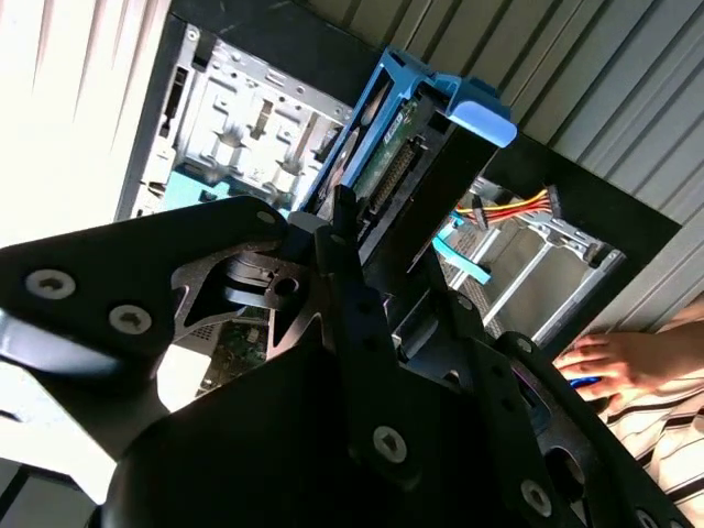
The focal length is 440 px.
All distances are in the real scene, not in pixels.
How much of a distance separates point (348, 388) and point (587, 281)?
31.7 cm

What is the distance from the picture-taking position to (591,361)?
0.559 metres

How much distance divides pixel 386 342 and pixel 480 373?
0.023m

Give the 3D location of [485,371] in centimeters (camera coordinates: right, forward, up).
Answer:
(2.9, 9.4, -2.4)

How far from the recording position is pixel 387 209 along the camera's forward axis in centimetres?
13.9

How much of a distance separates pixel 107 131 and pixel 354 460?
476mm

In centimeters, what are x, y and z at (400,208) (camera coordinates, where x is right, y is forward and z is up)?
(1.6, 13.5, 1.6)

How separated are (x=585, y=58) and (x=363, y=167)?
364 mm

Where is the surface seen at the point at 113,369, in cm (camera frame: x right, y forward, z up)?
(-3.5, 6.5, -1.6)

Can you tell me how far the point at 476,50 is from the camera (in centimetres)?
40.5

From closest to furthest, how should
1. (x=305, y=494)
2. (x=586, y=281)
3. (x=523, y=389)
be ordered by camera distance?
(x=305, y=494) < (x=523, y=389) < (x=586, y=281)

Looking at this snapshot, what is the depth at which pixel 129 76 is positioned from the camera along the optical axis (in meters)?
0.411

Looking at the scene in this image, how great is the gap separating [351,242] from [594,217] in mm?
247

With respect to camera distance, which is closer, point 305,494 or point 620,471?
point 305,494

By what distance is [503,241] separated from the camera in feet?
1.637

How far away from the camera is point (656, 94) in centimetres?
42.7

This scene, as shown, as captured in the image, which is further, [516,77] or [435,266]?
[516,77]

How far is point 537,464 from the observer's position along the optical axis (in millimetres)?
78

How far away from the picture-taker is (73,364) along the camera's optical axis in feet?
0.211

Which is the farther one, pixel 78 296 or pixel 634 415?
pixel 634 415

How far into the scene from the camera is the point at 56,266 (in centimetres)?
7.0

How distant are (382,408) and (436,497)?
0.051 ft

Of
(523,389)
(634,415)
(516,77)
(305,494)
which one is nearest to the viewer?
(305,494)
